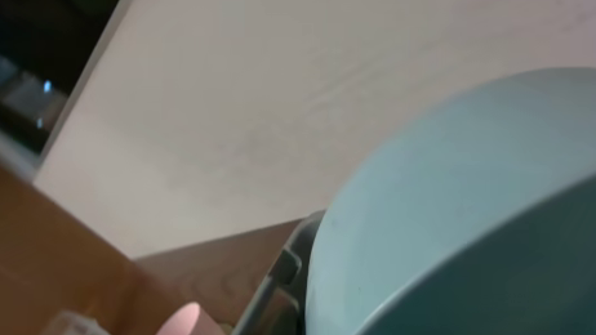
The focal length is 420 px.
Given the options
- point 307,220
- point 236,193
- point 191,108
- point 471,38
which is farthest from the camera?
point 236,193

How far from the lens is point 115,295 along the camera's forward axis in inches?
42.93

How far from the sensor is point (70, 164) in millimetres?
935

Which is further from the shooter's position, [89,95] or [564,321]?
[89,95]

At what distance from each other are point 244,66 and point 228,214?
13.50 inches

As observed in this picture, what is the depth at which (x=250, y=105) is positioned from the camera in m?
0.502

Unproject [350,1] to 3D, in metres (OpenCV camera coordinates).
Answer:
(0.043, -0.137, 0.352)

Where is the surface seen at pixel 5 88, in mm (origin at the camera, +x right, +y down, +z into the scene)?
(-651, -176, 933)

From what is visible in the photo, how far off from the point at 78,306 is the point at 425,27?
48.22 inches

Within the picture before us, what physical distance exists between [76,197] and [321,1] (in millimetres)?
964

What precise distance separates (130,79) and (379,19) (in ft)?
1.244

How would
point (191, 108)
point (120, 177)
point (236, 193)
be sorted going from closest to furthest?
point (191, 108) → point (236, 193) → point (120, 177)

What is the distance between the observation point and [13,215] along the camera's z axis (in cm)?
113.5

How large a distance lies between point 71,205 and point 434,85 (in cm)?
109.8

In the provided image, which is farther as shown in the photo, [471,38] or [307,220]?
[307,220]

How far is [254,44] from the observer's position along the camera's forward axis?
43.2cm

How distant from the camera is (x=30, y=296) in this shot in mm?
1111

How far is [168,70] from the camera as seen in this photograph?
0.530 metres

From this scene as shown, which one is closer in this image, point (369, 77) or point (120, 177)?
point (369, 77)

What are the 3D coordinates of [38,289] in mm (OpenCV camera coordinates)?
(-712, 335, 1125)

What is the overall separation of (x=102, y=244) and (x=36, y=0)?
26.72 inches

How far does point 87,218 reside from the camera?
118.0 cm

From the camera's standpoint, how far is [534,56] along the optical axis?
1.025ft
